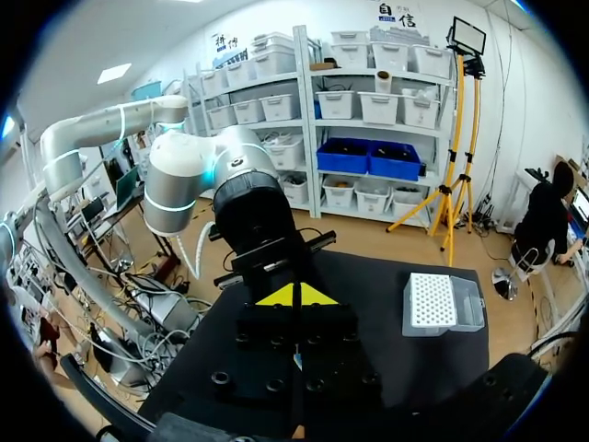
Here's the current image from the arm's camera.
3D distance between pixel 451,315 and pixel 349,165 = 1.4 meters
closer: pixel 182,306 or pixel 425,141 = Pixel 182,306
pixel 210,245 observed depth = 1.8 meters
distance from camera to pixel 264,69 = 1.3 meters
measured depth of pixel 351,266 = 0.5 meters
further back: pixel 349,165 or pixel 451,315 = Pixel 349,165
3D dist pixel 425,141 to pixel 210,245 = 2.4 meters
